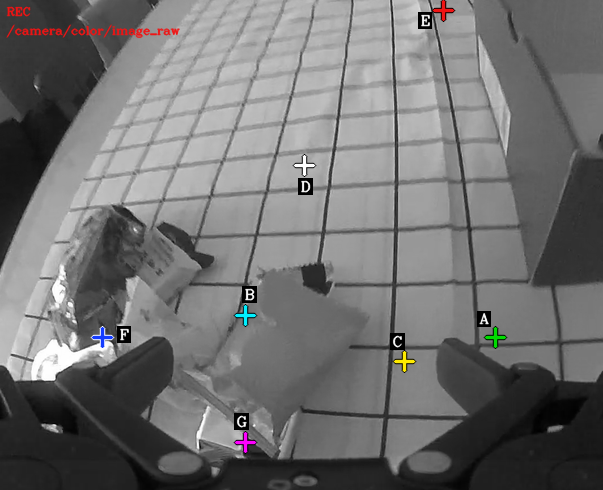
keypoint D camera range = 12 inches
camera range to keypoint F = 10 inches
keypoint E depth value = 15 inches
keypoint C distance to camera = 8 inches
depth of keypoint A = 8 inches
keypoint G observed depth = 7 inches
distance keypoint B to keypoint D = 6 inches
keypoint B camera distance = 8 inches
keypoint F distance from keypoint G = 5 inches
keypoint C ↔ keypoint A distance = 2 inches
